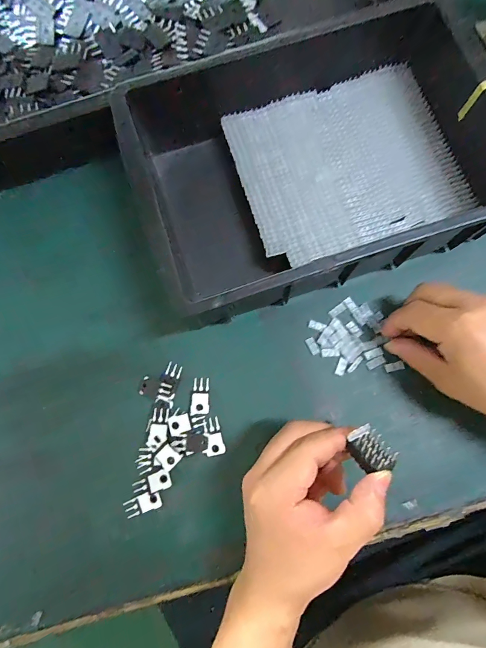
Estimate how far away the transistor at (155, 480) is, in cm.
29.8
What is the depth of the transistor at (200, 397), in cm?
31.6
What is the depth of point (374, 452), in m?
0.235
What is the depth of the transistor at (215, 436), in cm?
30.9
